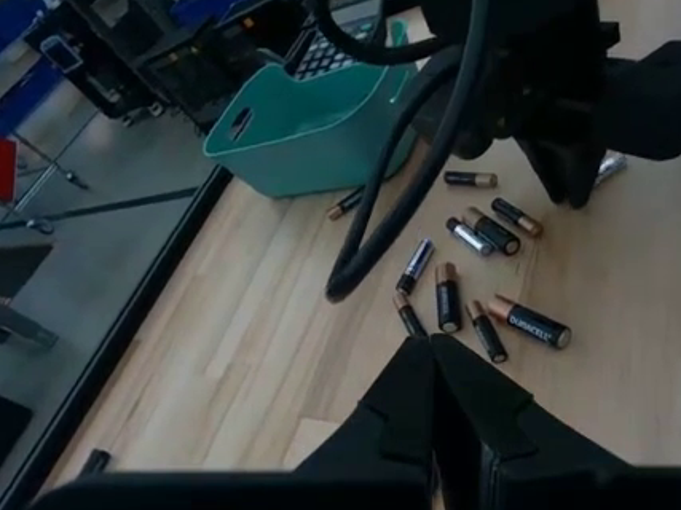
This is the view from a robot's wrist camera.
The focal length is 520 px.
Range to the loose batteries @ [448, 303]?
It's 0.318 m away.
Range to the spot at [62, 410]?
It's 0.475 m away.
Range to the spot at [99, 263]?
It's 2.809 m away.
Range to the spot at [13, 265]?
It's 3.520 m away.
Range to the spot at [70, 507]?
It's 0.036 m away.
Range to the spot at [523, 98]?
It's 0.244 m away.
